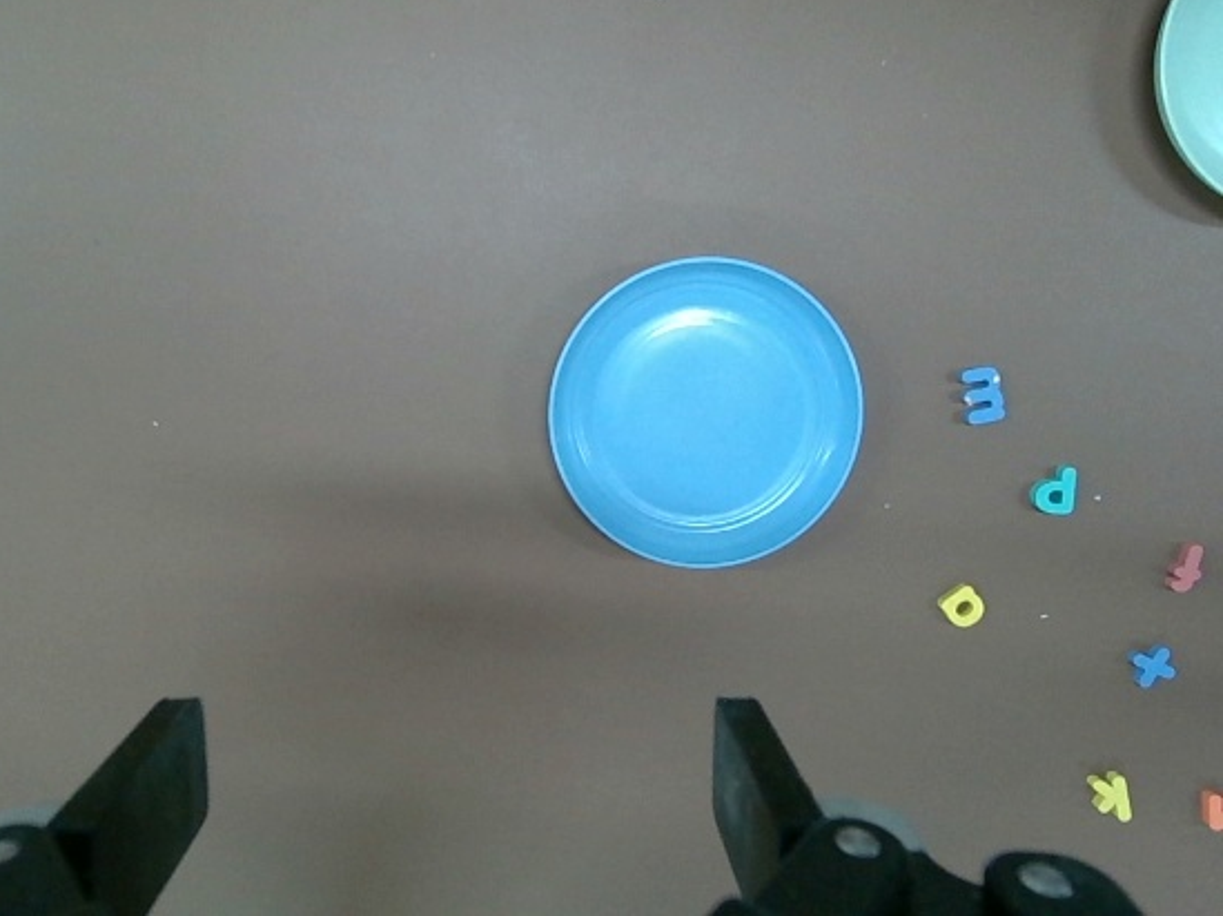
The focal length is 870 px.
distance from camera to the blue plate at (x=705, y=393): 55.9 centimetres
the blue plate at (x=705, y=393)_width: 19.6 centimetres
